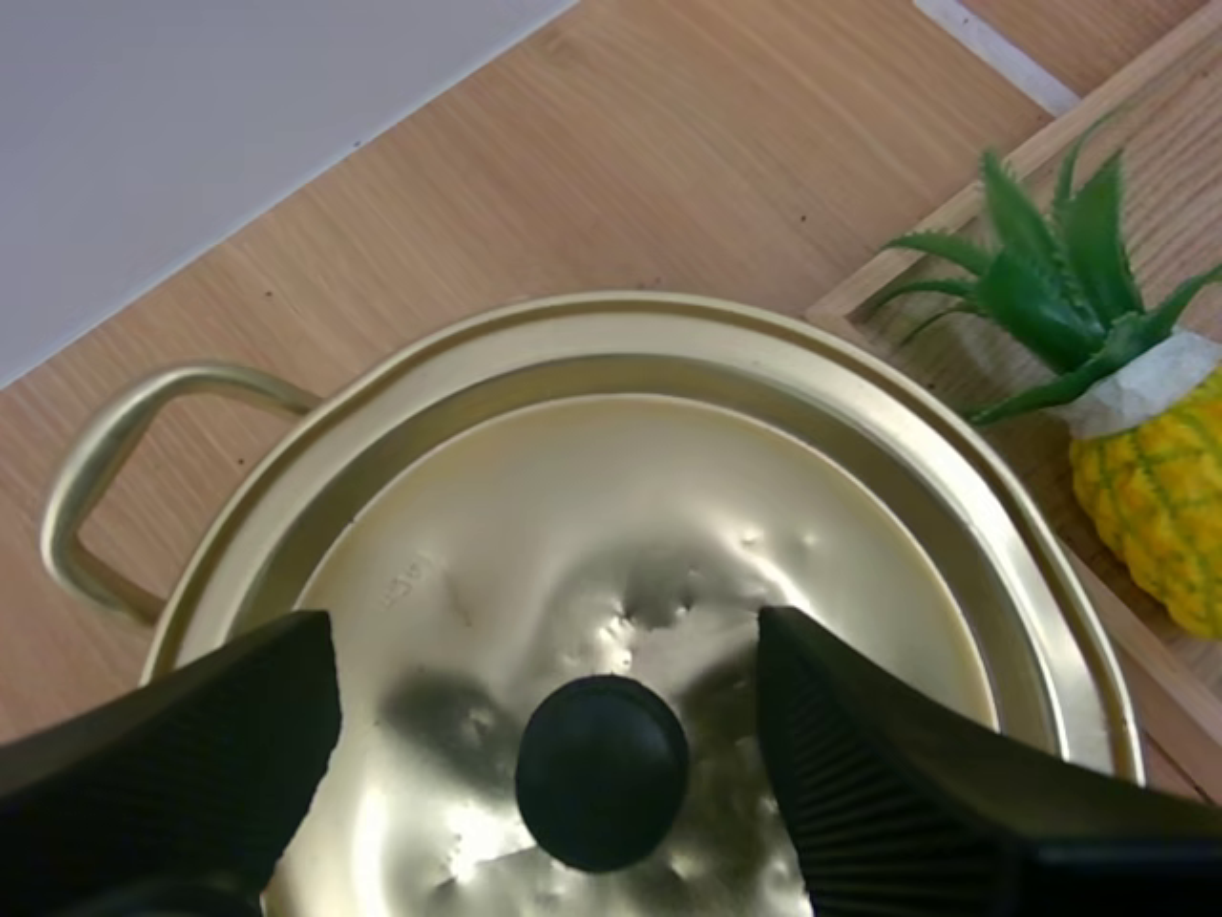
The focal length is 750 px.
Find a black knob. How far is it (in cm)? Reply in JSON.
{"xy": [600, 782], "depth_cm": 9.9}
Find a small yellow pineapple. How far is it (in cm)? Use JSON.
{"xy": [1135, 390], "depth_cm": 15.8}
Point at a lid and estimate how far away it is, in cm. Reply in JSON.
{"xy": [575, 486], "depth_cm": 14.2}
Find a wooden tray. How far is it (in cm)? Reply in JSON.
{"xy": [1165, 125], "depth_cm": 22.8}
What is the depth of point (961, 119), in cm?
24.3
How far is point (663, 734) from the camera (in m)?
0.102
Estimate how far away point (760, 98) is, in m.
0.249
